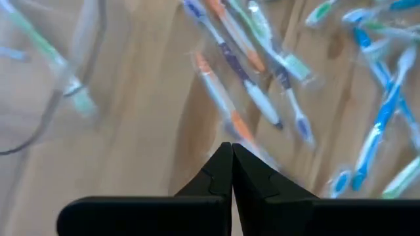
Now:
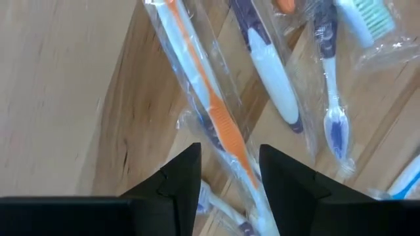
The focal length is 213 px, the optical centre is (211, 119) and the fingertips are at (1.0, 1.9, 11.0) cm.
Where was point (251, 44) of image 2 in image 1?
[246, 86]
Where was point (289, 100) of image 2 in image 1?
[271, 112]
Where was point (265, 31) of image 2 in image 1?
[252, 80]
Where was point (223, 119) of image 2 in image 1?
[239, 123]
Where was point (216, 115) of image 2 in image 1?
[235, 121]
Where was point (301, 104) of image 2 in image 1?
[279, 114]
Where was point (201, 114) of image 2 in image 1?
[228, 121]
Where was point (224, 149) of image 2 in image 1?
[243, 139]
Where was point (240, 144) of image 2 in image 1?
[251, 137]
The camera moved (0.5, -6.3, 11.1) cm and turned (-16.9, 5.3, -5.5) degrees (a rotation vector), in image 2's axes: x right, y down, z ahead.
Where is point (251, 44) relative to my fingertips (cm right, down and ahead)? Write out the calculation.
Match in image 1: (246, 86)
Lens distortion: small, but the point shifts too little to triangulate reliably
Estimated depth ~ 10.7 cm
Right of the camera = (x - centre x) * depth / focal length = (251 - 211) * 10.7 / 213 = 2.0 cm
Down from the camera = (y - centre y) * depth / focal length = (44 - 119) * 10.7 / 213 = -3.8 cm
Offset = (right, down, depth) - fingertips = (2.0, -3.8, 10.7) - (1.0, 1.9, 11.0) = (1.0, -5.7, -0.3) cm
Between the fingers? no
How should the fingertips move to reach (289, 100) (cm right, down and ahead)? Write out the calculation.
Match in image 1: (271, 112)
Lens distortion: small
Without the rotation = (271, 112) rotated by (16.9, -5.3, 5.5) degrees = (256, 53)
Parallax in y = 53 - 100 = -47 px
Pixels from centre = 53 - 119 = -66 px
Depth = (focal length * move down - pixels from centre * move ahead) / parallax = (213 * (-6.3) - (-66) * 11.1) / (-47) = (-1341.9 - (-732.6)) / (-47) = -609.3 / (-47) = 13.0 cm
Right of the camera = (x - centre x) * depth / focal length = (289 - 211) * 13.0 / 213 = 4.8 cm
Down from the camera = (y - centre y) * depth / focal length = (100 - 119) * 13.0 / 213 = -1.2 cm
Offset = (right, down, depth) - fingertips = (4.8, -1.2, 13.0) - (1.0, 1.9, 11.0) = (3.8, -3.1, 2.0) cm
Between the fingers? no
